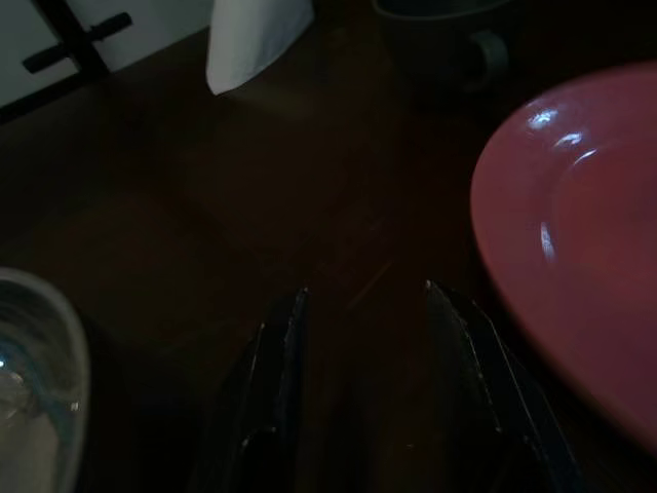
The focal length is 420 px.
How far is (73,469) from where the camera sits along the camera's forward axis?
3.95 inches

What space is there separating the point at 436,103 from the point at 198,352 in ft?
0.69

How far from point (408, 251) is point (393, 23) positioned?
0.440 feet

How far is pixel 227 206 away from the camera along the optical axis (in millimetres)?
264

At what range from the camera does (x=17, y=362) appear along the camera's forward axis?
0.556ft

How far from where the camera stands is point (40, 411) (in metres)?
0.17

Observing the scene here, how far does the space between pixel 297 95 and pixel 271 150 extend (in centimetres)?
7.4

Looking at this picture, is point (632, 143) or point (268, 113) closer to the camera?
point (632, 143)

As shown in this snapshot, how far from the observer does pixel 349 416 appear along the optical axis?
6.11 inches

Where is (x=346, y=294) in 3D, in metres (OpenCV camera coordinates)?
(0.006, 0.022, 0.197)

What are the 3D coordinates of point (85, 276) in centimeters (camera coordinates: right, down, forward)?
(-14.7, 1.7, 24.9)

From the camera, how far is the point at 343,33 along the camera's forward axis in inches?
15.78

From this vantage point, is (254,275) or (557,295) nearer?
(557,295)

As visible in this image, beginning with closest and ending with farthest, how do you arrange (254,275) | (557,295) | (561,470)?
(561,470) → (557,295) → (254,275)

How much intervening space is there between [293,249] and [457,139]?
11.6cm

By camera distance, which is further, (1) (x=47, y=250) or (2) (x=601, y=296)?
(1) (x=47, y=250)

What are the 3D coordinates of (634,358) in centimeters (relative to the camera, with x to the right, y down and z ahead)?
(9.7, 3.6, 13.7)

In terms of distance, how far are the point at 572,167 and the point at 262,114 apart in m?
0.23

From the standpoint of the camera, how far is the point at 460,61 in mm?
240

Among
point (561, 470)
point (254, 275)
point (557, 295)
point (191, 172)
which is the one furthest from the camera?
point (191, 172)

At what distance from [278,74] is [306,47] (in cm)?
4.8

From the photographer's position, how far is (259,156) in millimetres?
295

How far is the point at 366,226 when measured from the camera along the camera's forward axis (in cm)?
22.2
